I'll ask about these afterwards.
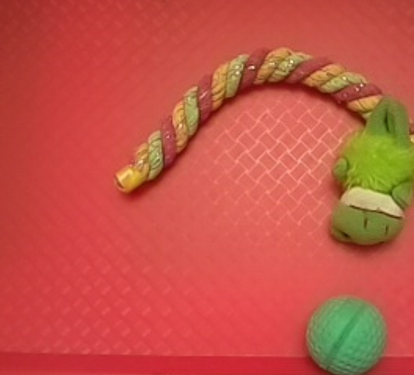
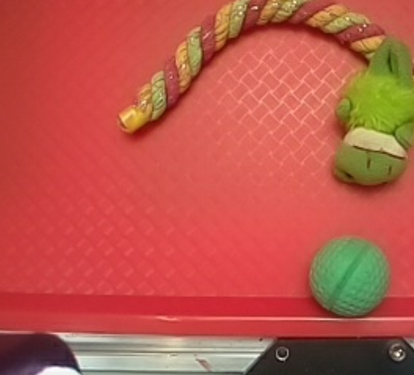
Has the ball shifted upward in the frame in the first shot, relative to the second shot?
No
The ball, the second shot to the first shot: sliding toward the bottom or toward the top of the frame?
Toward the bottom
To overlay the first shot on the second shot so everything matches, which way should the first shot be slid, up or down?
Up
